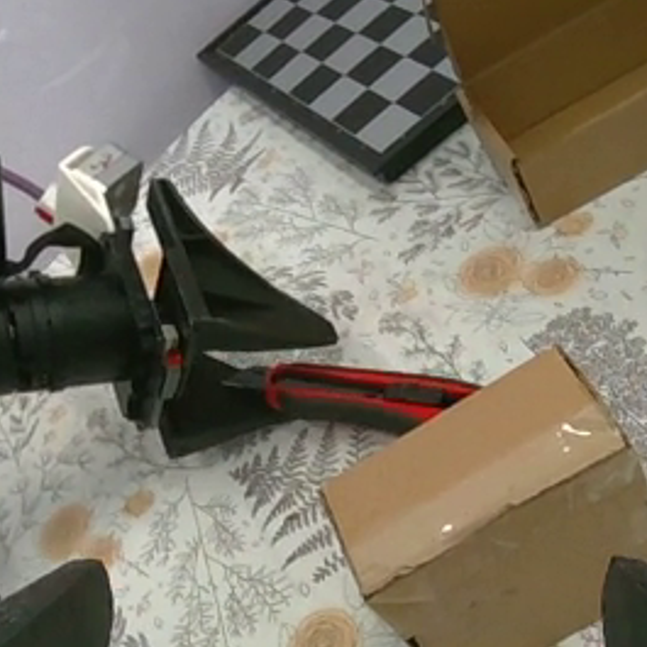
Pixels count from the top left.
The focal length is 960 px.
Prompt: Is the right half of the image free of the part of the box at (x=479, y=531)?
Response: no

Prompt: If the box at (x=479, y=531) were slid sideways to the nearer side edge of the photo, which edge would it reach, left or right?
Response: right

